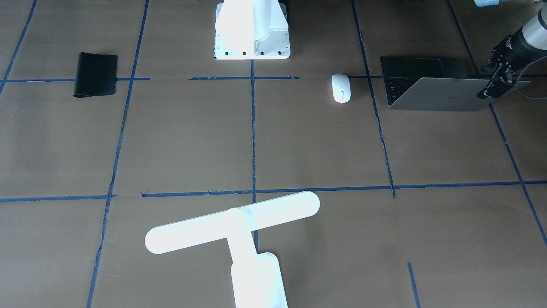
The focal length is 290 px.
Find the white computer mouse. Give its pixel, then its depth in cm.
(340, 83), 97.4 cm
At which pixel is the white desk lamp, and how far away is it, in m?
(257, 279), 0.420 m
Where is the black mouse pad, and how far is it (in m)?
(95, 74), 0.969 m
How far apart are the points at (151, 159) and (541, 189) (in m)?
1.157
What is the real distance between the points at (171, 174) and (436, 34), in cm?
108.5
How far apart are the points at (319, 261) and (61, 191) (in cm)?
72.7
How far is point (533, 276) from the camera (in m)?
0.778
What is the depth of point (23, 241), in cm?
75.4
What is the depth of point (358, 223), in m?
0.810
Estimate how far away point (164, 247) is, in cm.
44.3
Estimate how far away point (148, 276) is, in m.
0.737
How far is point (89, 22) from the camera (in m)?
1.068
